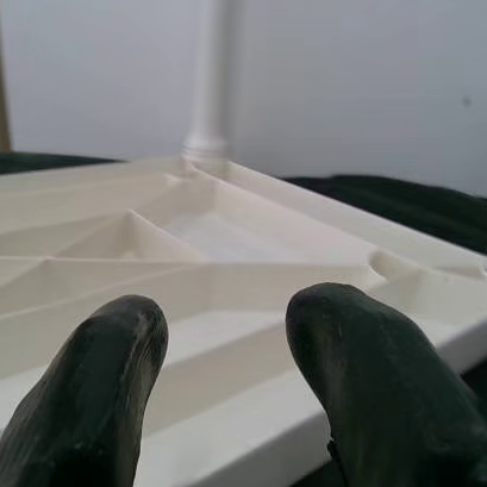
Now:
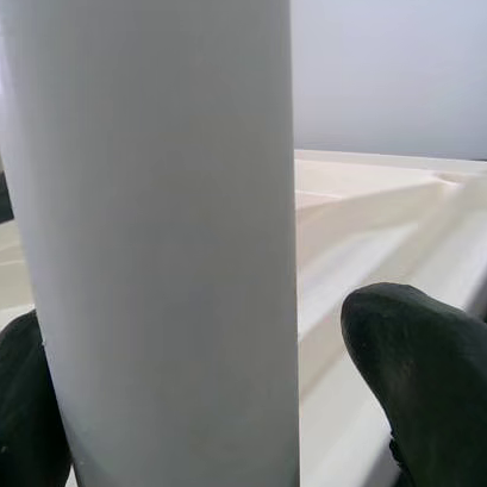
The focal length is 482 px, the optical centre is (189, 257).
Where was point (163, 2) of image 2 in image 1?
out of view
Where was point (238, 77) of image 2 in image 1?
out of view
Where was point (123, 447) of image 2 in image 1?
out of view
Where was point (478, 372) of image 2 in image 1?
on the gripper
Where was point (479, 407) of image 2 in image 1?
on the gripper
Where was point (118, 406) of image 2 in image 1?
out of view
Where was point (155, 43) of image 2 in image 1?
out of view
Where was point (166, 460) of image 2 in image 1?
out of view
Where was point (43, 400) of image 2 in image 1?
on the gripper
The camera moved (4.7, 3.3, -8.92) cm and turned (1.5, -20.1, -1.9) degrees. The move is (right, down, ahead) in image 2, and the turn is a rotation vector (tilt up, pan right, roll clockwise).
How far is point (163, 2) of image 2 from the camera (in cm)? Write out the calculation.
Same point in image 1: out of view, so can't triangulate
Estimated depth ≈ 5.2 cm
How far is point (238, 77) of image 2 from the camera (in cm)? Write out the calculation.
Same point in image 1: out of view, so can't triangulate
Estimated depth ≈ 5.7 cm
